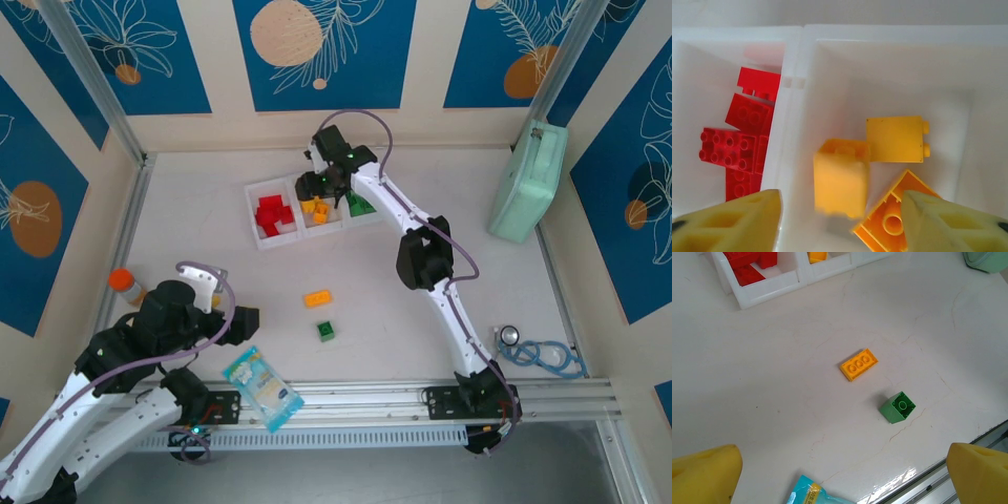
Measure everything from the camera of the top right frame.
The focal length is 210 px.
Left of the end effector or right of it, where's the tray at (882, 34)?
Right, no doubt.
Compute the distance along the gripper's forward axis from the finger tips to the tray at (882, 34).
5.2 cm more.
